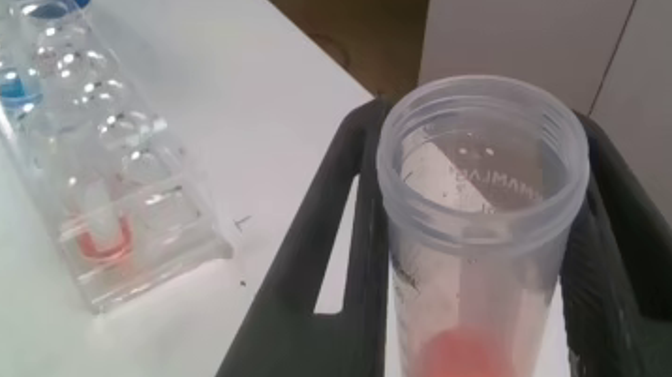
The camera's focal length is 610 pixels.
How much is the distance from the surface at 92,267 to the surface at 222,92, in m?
0.198

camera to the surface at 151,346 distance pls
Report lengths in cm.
36.2

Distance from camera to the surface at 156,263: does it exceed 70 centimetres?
no

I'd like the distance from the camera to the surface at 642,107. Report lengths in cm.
117.8

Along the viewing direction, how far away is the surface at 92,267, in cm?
36.0

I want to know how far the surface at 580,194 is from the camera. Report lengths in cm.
9.6

